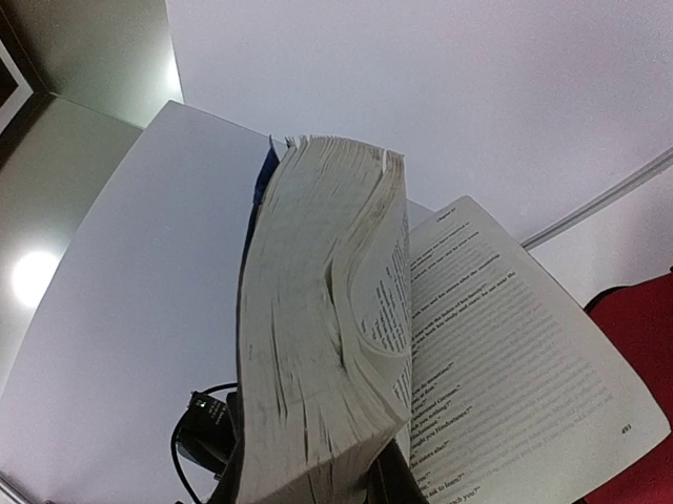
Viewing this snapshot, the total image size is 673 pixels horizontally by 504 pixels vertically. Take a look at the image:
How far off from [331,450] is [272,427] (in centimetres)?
1.5

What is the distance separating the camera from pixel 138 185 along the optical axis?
0.77 meters

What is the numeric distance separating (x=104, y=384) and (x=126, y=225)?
0.35 m

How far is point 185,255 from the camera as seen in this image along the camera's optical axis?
74.0cm

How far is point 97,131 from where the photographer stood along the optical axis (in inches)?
58.97

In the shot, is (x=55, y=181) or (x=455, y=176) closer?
(x=455, y=176)

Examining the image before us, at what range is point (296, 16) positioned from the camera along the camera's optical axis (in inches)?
20.51

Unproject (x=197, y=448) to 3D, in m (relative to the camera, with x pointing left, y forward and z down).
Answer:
(0.117, 0.276, 0.174)

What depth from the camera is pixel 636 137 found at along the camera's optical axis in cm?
41.0

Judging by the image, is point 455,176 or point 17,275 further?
point 17,275

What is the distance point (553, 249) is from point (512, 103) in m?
0.32

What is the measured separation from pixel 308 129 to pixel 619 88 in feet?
2.09

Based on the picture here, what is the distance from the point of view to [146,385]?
0.64 m

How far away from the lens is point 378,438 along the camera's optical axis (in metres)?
0.08

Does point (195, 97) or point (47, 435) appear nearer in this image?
point (47, 435)

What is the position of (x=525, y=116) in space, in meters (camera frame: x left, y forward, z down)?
(-0.322, 0.507, -0.225)

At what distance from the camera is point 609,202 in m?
0.51

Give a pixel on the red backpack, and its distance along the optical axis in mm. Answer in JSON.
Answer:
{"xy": [641, 305], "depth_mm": 259}

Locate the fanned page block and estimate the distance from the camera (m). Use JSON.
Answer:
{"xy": [317, 348], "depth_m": 0.088}
